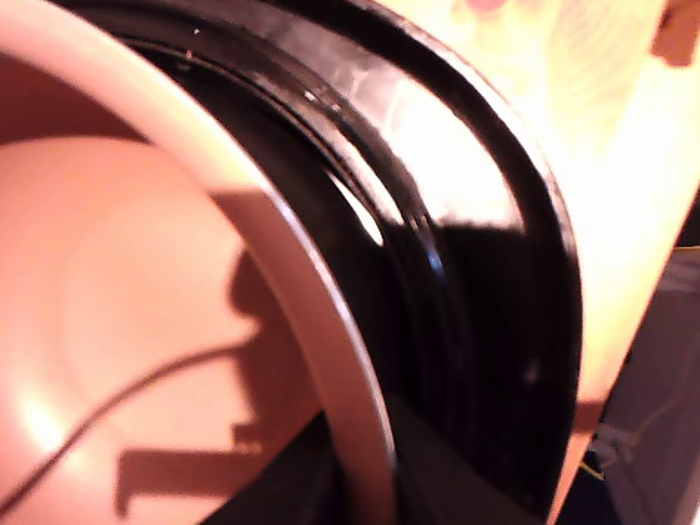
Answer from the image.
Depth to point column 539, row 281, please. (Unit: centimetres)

16.2

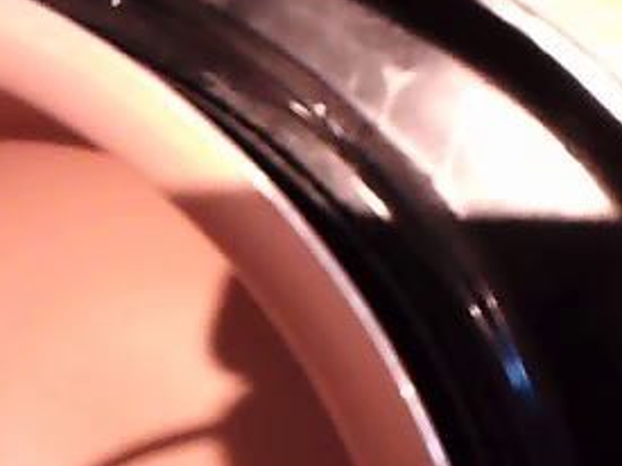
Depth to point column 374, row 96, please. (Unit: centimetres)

14.6

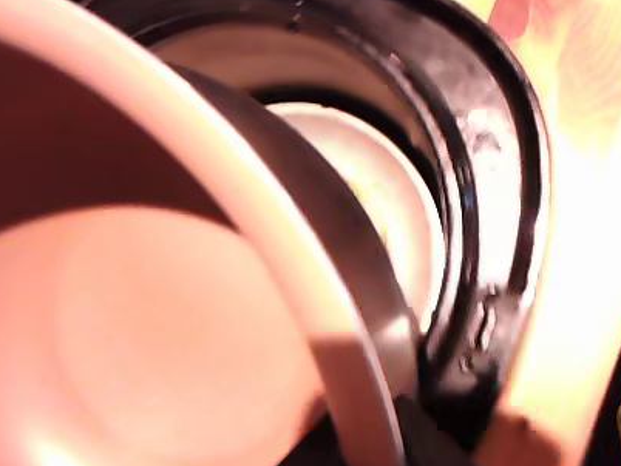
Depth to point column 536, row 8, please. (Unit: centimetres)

44.5

